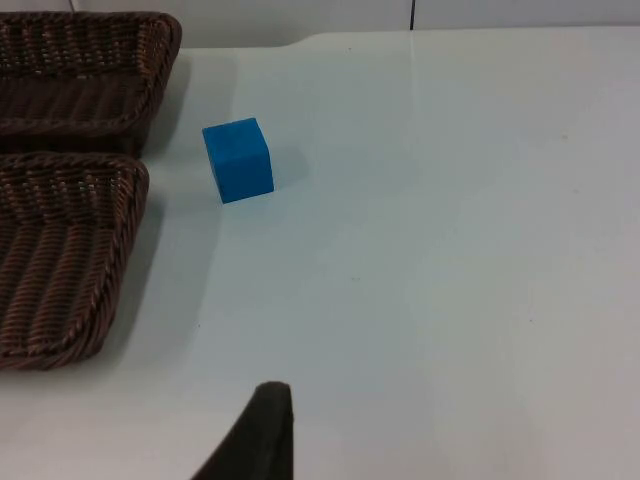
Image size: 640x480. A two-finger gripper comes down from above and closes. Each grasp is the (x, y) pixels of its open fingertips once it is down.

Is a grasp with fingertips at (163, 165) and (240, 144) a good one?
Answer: No

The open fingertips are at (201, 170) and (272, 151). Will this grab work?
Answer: Yes

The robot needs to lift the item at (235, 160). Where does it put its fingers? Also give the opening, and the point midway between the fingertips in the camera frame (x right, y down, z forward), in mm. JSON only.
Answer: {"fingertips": [[200, 175], [277, 157]], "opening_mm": 71, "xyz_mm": [-72, -82, 551]}

